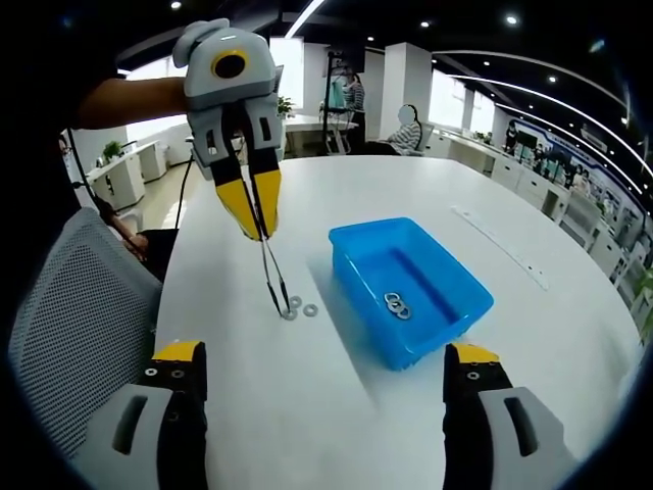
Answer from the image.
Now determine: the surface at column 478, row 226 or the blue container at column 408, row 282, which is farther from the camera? surface at column 478, row 226
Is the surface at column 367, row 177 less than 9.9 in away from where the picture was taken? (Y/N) N
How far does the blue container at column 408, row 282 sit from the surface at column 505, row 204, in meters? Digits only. 0.600
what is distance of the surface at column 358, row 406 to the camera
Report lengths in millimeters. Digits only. 142
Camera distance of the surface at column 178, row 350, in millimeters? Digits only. 82
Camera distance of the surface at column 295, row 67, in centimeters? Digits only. 299.4
